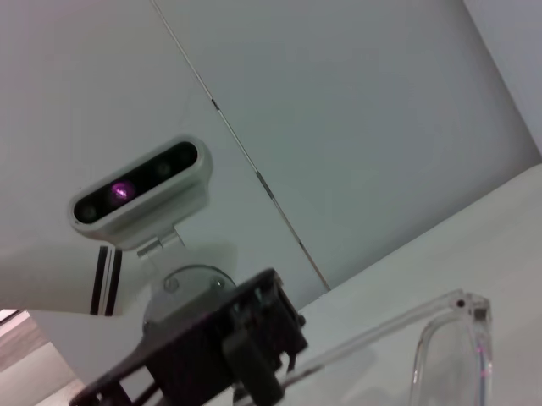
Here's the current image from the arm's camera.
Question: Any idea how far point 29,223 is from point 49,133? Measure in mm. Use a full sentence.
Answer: Taking depth into account, point 29,223 and point 49,133 are 116 millimetres apart.

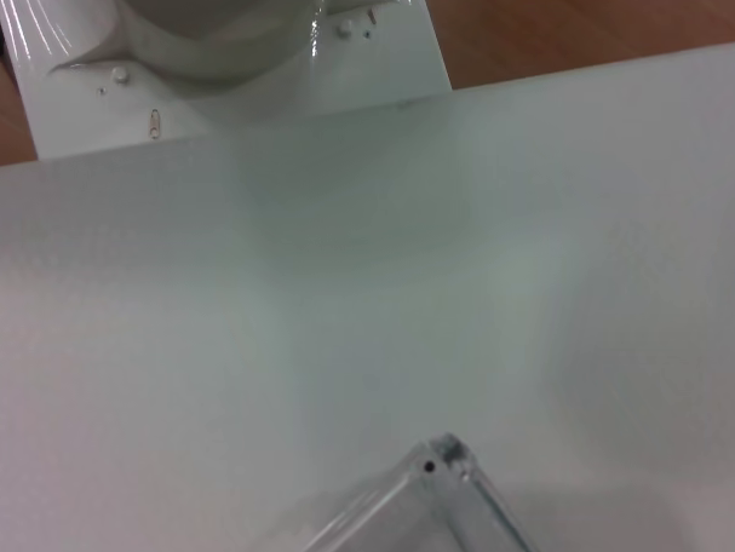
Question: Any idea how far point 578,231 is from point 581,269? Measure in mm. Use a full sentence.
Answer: Taking depth into account, point 578,231 and point 581,269 are 26 millimetres apart.

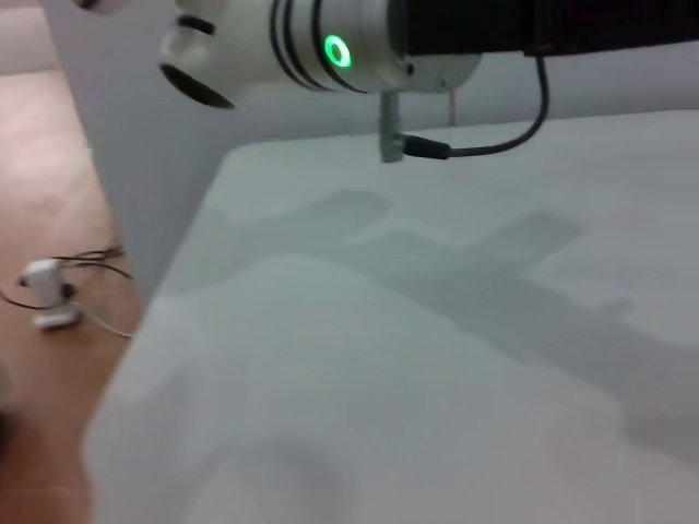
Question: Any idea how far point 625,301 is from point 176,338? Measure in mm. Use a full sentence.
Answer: Taking depth into account, point 625,301 and point 176,338 are 292 millimetres apart.

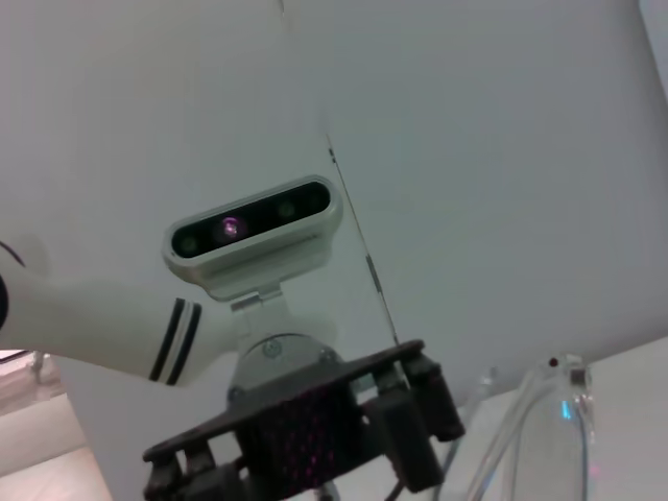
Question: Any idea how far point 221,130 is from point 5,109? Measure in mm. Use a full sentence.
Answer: Taking depth into account, point 221,130 and point 5,109 are 215 millimetres apart.

